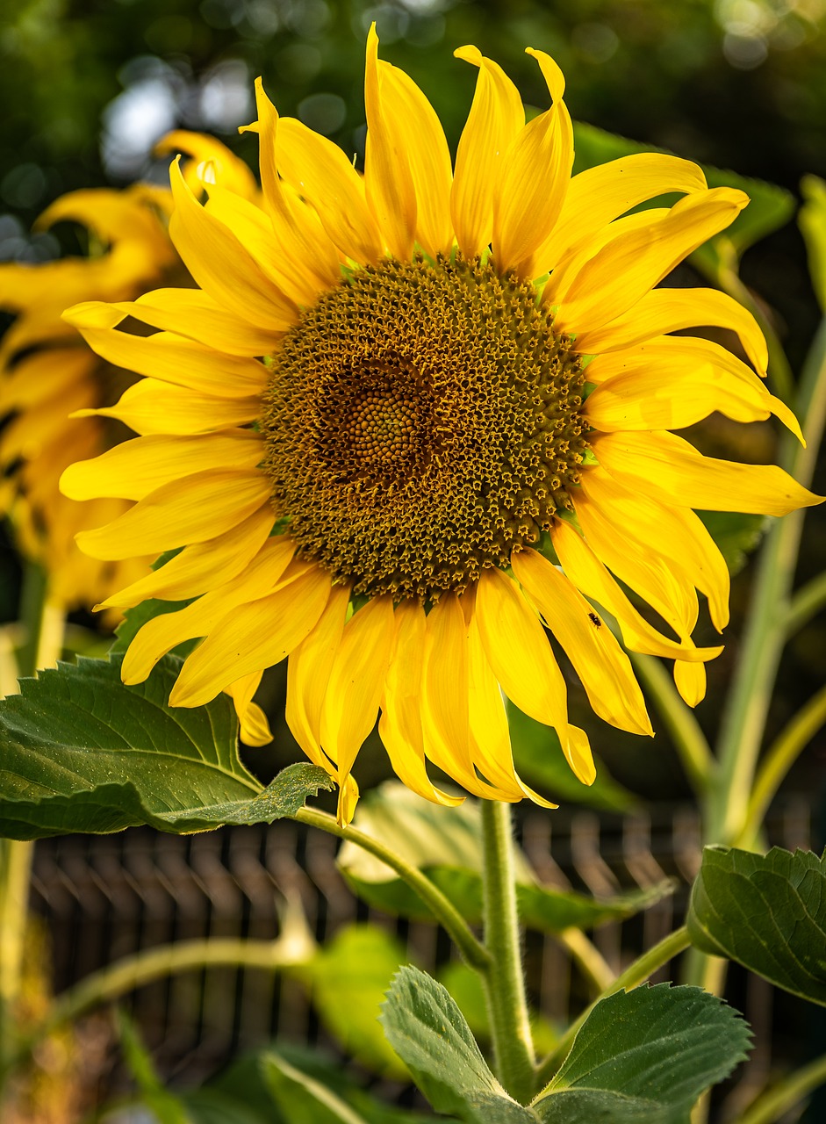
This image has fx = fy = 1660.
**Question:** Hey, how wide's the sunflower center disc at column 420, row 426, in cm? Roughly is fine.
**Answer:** 10

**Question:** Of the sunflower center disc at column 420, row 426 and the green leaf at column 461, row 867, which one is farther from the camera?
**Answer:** green leaf

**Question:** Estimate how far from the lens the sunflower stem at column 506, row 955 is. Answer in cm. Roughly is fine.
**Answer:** 51

